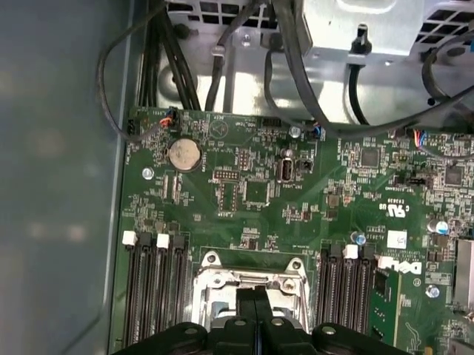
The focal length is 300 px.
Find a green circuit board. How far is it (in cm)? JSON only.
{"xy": [261, 196], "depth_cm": 19.4}
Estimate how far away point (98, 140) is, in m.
0.160
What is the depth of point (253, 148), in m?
0.195
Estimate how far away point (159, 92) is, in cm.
21.1
